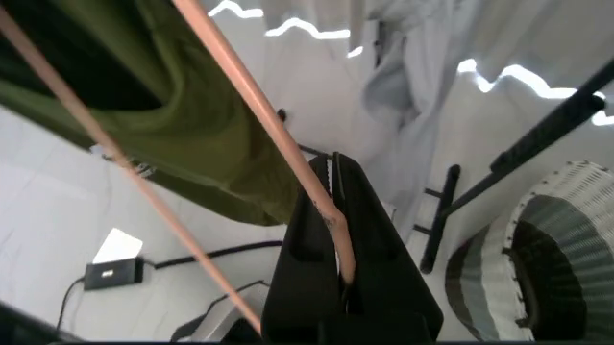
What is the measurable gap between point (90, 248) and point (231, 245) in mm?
571

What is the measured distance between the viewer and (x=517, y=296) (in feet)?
1.98

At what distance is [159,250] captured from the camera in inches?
46.40

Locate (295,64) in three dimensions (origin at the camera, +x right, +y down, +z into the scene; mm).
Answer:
(-52, -488, 1402)

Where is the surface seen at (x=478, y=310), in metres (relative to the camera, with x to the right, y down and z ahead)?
(0.437, 0.354, 0.787)

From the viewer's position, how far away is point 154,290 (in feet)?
3.69

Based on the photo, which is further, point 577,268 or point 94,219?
point 94,219

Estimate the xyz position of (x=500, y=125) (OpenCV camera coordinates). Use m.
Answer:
(0.768, -0.188, 1.228)

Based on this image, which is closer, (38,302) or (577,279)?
(577,279)

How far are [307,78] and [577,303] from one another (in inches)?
47.26

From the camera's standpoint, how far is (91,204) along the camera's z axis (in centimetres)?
127.6

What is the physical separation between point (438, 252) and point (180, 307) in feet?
3.06

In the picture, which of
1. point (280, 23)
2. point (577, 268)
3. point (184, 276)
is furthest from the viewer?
point (280, 23)

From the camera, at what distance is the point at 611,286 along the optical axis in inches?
30.06

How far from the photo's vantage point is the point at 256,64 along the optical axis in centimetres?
142.4

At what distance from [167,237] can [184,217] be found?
0.10m

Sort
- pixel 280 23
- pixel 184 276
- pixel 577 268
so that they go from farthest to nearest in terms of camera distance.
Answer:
pixel 280 23 → pixel 184 276 → pixel 577 268

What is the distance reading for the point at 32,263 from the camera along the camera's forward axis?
3.931 feet

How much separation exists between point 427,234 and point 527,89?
0.71 m

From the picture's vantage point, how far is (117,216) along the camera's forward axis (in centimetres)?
124.5

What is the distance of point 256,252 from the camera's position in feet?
3.75

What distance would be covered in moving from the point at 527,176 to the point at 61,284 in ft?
5.87

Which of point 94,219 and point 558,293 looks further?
point 94,219
